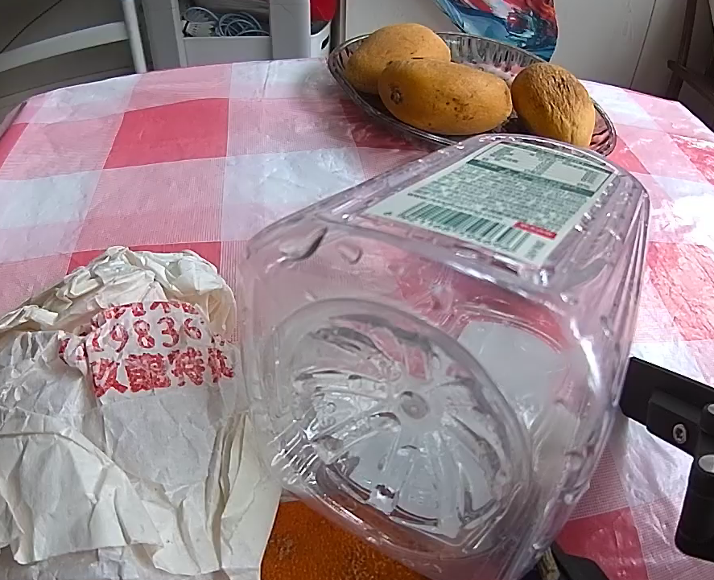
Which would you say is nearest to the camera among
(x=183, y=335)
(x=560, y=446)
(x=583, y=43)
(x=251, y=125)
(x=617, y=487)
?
(x=560, y=446)

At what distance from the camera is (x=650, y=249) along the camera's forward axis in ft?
0.632

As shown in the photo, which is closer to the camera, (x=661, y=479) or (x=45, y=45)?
(x=661, y=479)

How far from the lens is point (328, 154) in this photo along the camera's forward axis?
0.702 ft

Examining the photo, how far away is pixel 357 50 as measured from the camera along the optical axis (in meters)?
0.257

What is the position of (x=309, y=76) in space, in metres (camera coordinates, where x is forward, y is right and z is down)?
(0.271, -0.024, -0.125)

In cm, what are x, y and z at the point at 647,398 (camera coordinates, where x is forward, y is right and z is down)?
(12.1, 8.3, 2.7)

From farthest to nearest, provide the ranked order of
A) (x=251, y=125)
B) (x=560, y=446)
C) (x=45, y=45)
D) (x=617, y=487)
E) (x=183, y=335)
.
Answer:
(x=45, y=45), (x=251, y=125), (x=617, y=487), (x=183, y=335), (x=560, y=446)

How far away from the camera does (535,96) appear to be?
22.9 cm

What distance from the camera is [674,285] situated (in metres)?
0.180

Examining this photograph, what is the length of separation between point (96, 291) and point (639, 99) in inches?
15.13

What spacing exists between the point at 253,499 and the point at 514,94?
0.233 metres

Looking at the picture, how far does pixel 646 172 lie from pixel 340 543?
25.4cm

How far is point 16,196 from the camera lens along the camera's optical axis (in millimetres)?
185

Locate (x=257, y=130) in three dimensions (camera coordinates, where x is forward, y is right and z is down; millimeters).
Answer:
(226, -45, -77)

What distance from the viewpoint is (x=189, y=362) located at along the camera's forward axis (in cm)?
9.3

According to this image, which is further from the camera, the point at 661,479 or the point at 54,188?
the point at 54,188

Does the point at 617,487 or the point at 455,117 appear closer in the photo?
the point at 617,487

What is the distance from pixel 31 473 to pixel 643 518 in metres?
0.148

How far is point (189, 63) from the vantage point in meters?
0.966

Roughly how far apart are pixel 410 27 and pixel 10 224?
228 millimetres

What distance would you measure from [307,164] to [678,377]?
16.1 centimetres

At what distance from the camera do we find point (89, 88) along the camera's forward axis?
26.0cm
